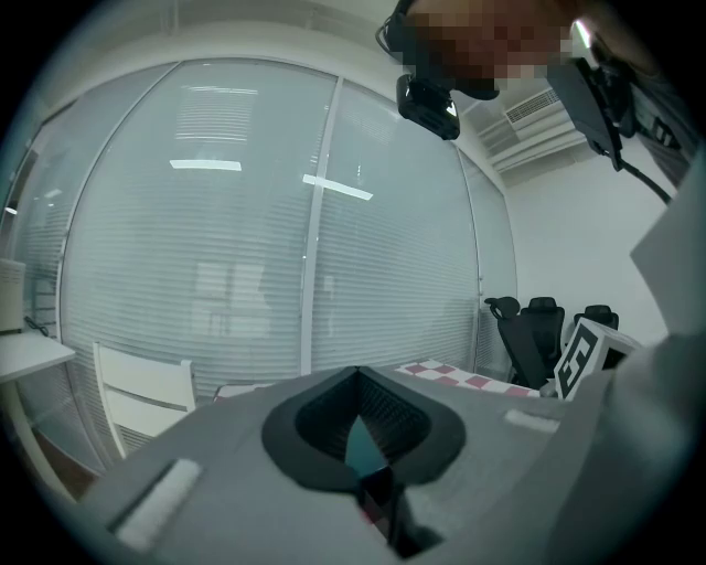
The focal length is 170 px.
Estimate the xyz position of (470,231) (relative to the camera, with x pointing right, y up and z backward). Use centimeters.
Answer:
(76.9, 34.5, -94.6)

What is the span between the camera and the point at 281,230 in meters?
0.474

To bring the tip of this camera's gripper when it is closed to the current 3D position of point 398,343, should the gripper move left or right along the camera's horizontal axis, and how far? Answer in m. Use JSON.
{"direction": "right", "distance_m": 0.172}

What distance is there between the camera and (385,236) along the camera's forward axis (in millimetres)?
641

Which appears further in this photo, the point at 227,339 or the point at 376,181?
the point at 376,181

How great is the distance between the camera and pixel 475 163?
1173 mm

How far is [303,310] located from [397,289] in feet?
1.210

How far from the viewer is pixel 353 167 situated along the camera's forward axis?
1.970 ft

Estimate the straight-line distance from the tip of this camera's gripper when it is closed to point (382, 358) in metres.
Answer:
0.553

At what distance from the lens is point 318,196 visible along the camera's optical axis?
1.731 feet

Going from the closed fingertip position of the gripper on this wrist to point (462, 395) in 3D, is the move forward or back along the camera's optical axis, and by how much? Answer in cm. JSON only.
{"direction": "back", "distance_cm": 5.1}

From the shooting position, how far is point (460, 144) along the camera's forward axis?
42.83 inches

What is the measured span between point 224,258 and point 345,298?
1.285ft

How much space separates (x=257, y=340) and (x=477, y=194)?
1.672 meters

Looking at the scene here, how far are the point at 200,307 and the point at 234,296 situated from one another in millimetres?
106

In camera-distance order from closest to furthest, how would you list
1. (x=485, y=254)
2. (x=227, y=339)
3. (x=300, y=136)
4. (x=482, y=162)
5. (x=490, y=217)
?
(x=227, y=339) → (x=300, y=136) → (x=485, y=254) → (x=490, y=217) → (x=482, y=162)

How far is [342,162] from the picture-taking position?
581 mm

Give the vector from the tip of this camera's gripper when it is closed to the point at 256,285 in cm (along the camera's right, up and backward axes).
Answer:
(-28.8, 4.7, -32.6)

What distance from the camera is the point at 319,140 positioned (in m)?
0.539

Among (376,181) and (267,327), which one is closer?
(267,327)

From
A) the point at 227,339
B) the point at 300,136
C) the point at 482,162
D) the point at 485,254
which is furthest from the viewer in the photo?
the point at 482,162

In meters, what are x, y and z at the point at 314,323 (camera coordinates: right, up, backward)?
(-0.124, -0.128, -0.506)

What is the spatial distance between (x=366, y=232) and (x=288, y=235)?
0.926 ft

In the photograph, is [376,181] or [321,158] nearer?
[321,158]

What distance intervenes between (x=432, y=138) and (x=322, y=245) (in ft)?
3.853

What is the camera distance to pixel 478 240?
97.8 cm

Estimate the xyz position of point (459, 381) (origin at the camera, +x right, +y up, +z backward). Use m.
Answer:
(0.342, -0.320, -0.443)
